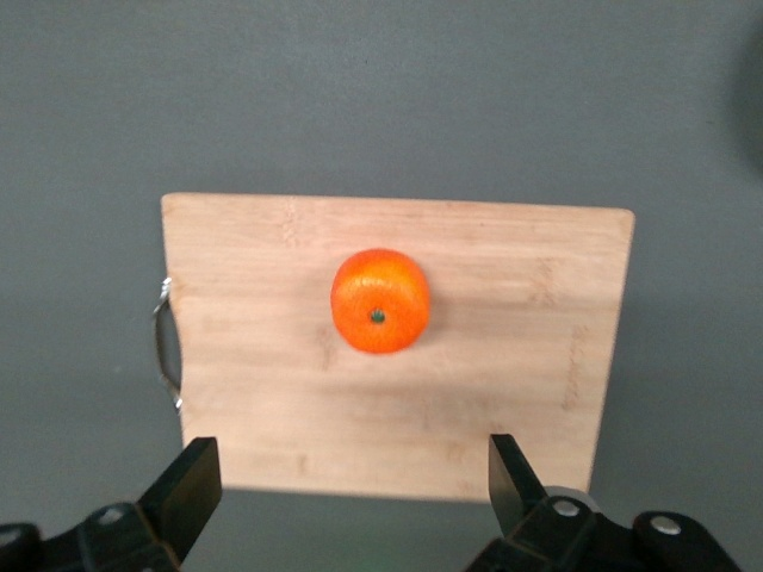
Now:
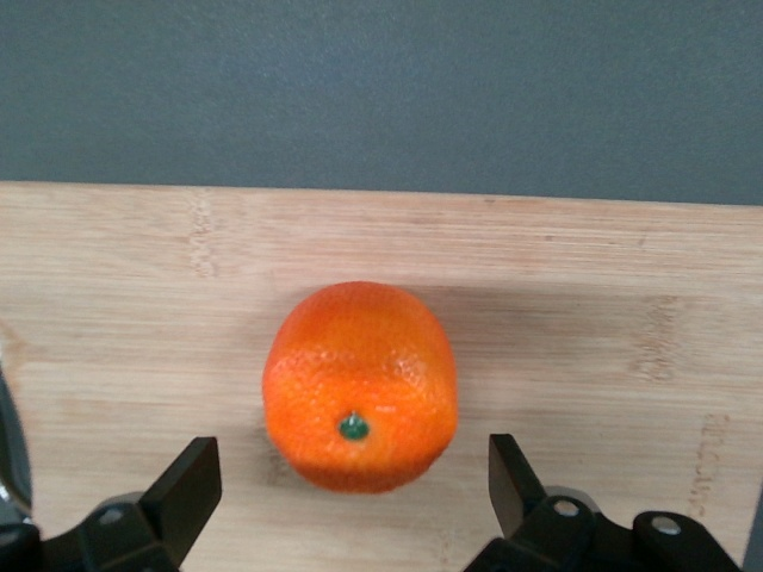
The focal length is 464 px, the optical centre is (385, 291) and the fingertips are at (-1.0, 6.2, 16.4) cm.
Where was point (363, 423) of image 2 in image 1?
[382, 314]
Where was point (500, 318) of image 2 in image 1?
[455, 270]
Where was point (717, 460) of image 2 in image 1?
[582, 353]
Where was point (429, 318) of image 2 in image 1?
[415, 267]
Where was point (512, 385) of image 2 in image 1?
[462, 308]
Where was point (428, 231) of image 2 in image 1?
[415, 221]
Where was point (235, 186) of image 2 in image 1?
[308, 195]
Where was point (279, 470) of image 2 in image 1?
[329, 361]
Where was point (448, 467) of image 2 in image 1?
[428, 358]
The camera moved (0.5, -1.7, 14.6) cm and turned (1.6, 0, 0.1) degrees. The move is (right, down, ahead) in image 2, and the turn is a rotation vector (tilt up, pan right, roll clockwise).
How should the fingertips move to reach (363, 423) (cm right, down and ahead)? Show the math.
Match in image 1: (382, 314)
Lens distortion: small
Corrected for the turn = (382, 314) rotated by (-1.6, 0, -0.1) degrees = (382, 327)
Shift in y = 327 − 423 = -96 px
Pixels from centre = 327 − 291 = 36 px
Depth = (focal length × move down − pixels from centre × move ahead) / shift = (464 × (-1.7) − 36 × 14.6) / (-96) = (-788.8 − 525.6) / (-96) = -1314.4 / (-96) = 13.7 cm
Right of the camera = (x − centre x) × depth / focal length = (363 − 385) × 13.7 / 464 = -0.6 cm
Down from the camera = (y − centre y) × depth / focal length = (423 − 291) × 13.7 / 464 = 3.9 cm
Offset = (right, down, depth) − fingertips = (-0.6, 3.9, 13.7) − (-1.0, 6.2, 16.4) = (0.4, -2.3, -2.7) cm
Between the fingers? no
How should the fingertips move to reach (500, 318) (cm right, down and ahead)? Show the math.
Match in image 1: (455, 270)
Lens distortion: small
Corrected for the turn = (455, 270) rotated by (-1.6, 0, -0.1) degrees = (455, 283)
Shift in x = 455 − 500 = -45 px
Pixels from centre = 455 − 385 = 70 px
Depth = (focal length × move right − pixels from centre × move ahead) / shift = (464 × 0.5 − 70 × 14.6) / (-45) = (232 − 1022) / (-45) = -790 / (-45) = 17.6 cm
Right of the camera = (x − centre x) × depth / focal length = (500 − 385) × 17.6 / 464 = 4.4 cm
Down from the camera = (y − centre y) × depth / focal length = (318 − 291) × 17.6 / 464 = 1.0 cm
Offset = (right, down, depth) − fingertips = (4.4, 1.0, 17.6) − (-1.0, 6.2, 16.4) = (5.4, -5.2, 1.2) cm
Between the fingers? no
